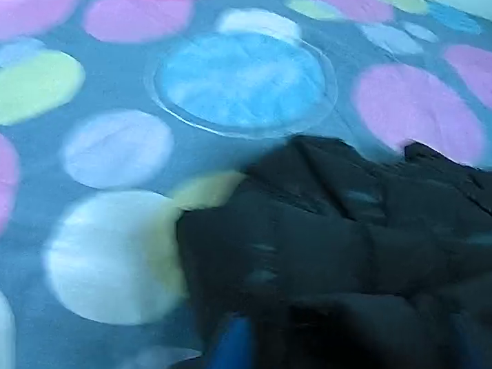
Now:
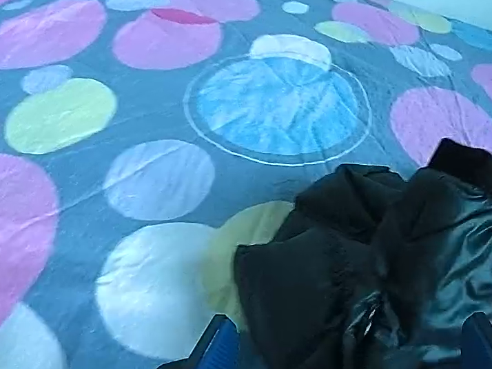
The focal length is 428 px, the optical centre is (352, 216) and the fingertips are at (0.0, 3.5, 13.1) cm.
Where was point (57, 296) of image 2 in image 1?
[10, 260]
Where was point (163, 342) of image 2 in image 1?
[105, 305]
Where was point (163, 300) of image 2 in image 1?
[110, 265]
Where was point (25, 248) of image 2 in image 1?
out of view
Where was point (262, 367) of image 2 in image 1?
[195, 335]
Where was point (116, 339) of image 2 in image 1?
[61, 302]
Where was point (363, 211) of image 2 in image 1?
[313, 182]
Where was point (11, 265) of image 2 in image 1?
out of view
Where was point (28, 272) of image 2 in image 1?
out of view
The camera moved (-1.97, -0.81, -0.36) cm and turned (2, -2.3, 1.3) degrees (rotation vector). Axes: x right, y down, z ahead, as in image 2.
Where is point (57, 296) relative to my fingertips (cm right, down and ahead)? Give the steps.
Match in image 1: (10, 260)
Lens distortion: too large to triangulate
Depth by eye: about 18.5 cm
Right of the camera: about -15.7 cm
Down from the camera: about 4.2 cm
From the fingertips = (right, down, depth) - fingertips = (-15.7, 4.2, 18.5) - (0.0, 3.5, 13.1) = (-15.7, 0.7, 5.4) cm
Between the fingers? no
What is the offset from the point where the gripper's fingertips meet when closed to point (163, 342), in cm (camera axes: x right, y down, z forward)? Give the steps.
Match in image 1: (105, 305)
Lens distortion: too large to triangulate
Depth by eye: about 19.1 cm
Right of the camera: about -9.4 cm
Down from the camera: about 6.2 cm
From the fingertips = (right, down, depth) - fingertips = (-9.4, 6.2, 19.1) - (0.0, 3.5, 13.1) = (-9.4, 2.7, 6.0) cm
Between the fingers? no
